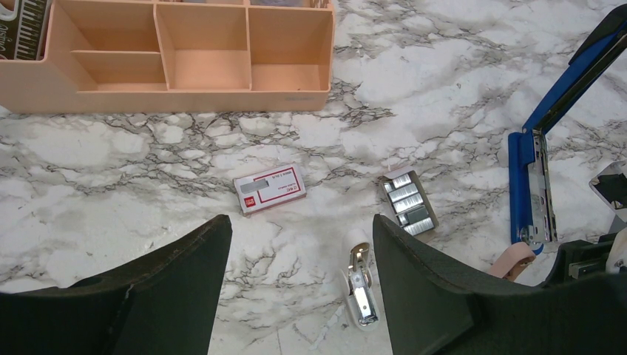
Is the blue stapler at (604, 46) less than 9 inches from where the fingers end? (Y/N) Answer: N
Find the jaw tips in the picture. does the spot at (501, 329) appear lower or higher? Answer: lower
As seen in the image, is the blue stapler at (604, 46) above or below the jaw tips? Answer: above
